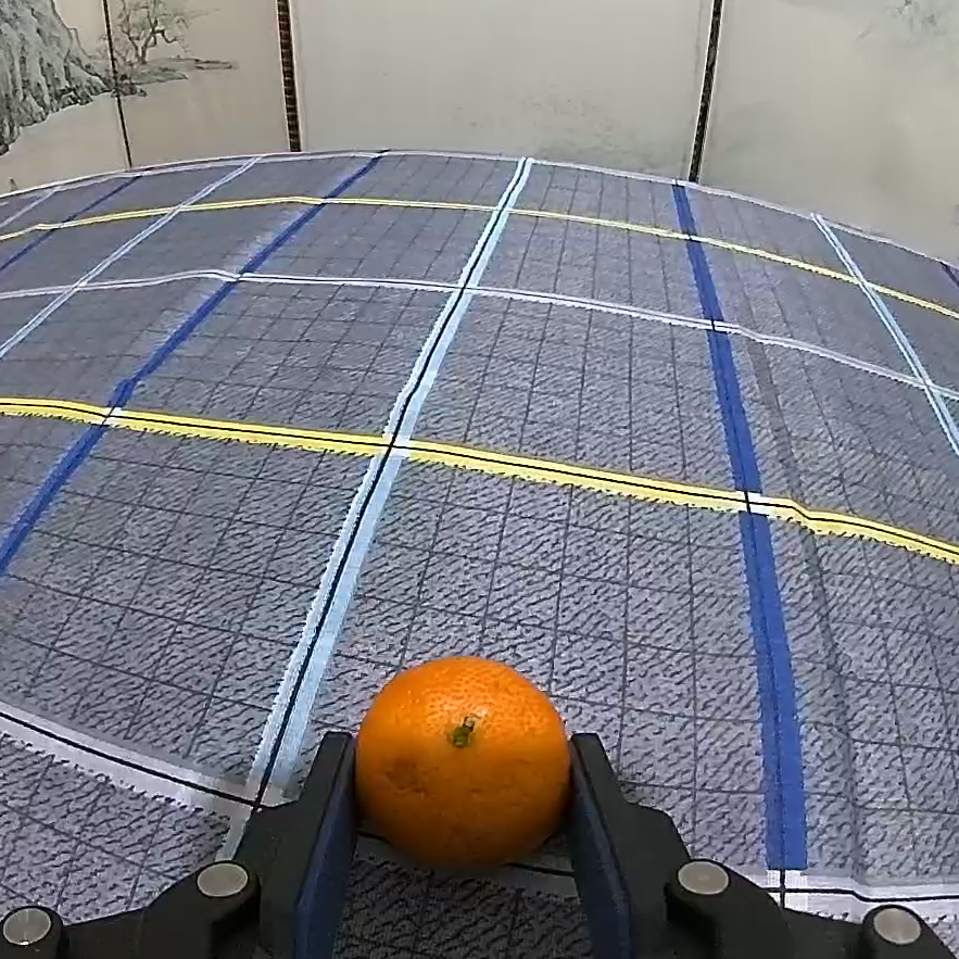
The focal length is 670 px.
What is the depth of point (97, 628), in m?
0.149
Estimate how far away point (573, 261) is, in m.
0.279
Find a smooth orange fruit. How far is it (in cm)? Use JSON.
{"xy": [459, 753], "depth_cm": 10.3}
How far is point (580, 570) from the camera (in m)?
0.161
